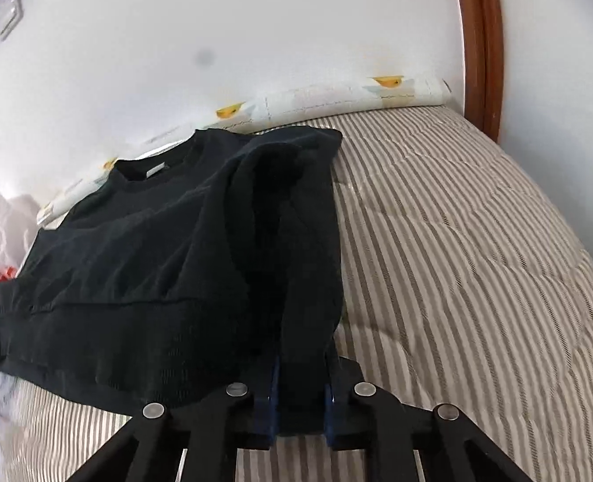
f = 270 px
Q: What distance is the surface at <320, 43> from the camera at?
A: 32.2 centimetres
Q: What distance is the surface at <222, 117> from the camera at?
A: 37.9 centimetres
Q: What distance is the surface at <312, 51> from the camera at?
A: 32.9 centimetres
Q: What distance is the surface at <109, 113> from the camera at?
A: 35.8 centimetres
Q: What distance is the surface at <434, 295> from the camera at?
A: 16.2 centimetres
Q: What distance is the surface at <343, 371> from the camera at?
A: 8.6 centimetres
